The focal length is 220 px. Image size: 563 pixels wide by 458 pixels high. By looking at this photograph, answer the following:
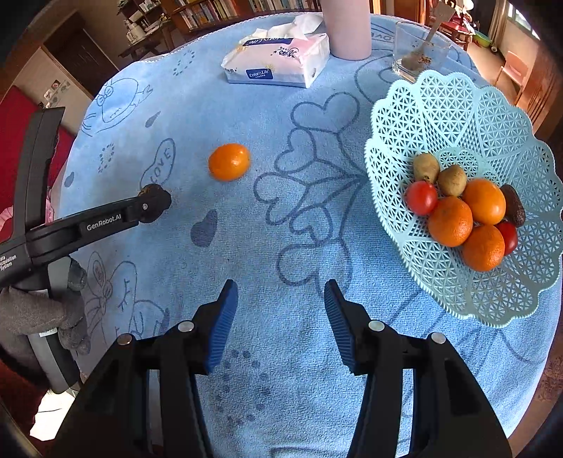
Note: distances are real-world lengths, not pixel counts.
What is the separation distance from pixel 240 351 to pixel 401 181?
7.64 inches

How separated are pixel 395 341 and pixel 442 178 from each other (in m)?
0.135

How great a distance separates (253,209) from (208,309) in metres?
0.117

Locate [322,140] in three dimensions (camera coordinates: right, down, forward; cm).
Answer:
(4.1, -8.7, 19.2)

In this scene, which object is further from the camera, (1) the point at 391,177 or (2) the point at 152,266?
(2) the point at 152,266

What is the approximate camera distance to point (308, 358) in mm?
147

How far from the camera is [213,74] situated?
0.915 ft

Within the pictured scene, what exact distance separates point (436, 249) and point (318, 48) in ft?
0.833

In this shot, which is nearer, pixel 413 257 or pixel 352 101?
pixel 413 257

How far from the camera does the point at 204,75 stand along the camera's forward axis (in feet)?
0.934

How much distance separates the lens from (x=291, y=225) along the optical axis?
0.180 metres

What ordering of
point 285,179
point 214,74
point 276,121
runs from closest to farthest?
point 285,179
point 276,121
point 214,74

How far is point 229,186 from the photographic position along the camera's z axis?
0.208 metres

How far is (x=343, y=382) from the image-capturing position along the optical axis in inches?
5.26

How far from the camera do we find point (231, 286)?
11.2 centimetres

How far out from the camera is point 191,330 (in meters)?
0.074

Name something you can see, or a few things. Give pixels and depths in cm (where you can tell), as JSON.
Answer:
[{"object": "dark fruit", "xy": [149, 189], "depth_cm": 18.0}, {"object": "basket", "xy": [457, 116]}]

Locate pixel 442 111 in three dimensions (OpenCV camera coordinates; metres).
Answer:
(0.157, -0.115, 0.140)
